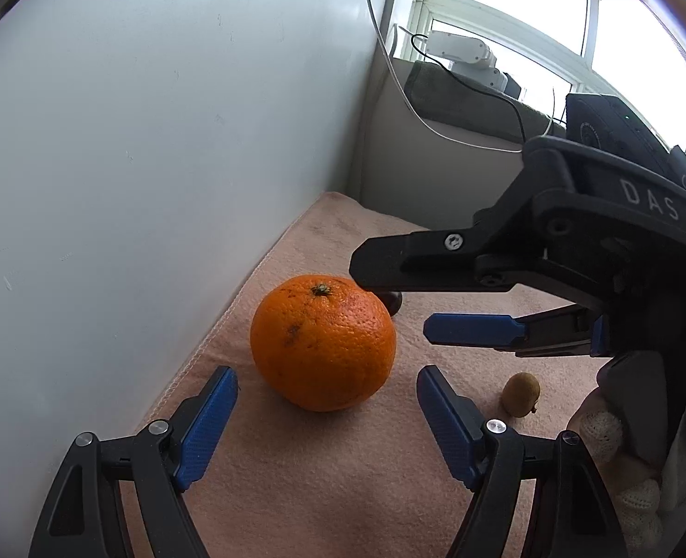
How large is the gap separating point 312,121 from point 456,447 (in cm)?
23.1

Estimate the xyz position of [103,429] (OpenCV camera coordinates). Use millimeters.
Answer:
(-93, 58, 69)

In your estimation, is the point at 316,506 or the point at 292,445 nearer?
the point at 316,506

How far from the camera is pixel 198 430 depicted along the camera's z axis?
7.0 cm

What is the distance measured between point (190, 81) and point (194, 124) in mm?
18

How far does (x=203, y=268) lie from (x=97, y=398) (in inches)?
3.14

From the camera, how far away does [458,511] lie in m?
0.100

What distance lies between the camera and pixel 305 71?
0.150 meters

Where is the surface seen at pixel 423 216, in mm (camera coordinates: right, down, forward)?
(131, -101, 441)

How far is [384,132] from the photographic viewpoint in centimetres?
38.5

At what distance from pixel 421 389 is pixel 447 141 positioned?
37.4 cm

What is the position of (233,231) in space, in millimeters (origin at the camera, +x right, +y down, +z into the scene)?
(-60, -27, 148)

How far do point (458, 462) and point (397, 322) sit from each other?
0.424ft

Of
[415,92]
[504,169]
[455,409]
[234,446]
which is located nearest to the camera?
[455,409]

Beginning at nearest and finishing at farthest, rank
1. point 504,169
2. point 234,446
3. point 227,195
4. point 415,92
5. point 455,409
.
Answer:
point 455,409 → point 234,446 → point 227,195 → point 415,92 → point 504,169

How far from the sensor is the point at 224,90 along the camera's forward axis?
9.0cm

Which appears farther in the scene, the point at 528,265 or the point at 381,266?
the point at 381,266

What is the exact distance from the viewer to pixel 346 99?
10.66 inches

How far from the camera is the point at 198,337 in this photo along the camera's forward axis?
14.0cm

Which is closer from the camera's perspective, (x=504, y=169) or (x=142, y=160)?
(x=142, y=160)

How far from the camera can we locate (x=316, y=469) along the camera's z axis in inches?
4.32

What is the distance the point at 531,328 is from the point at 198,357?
0.168 metres

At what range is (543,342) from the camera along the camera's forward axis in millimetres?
103
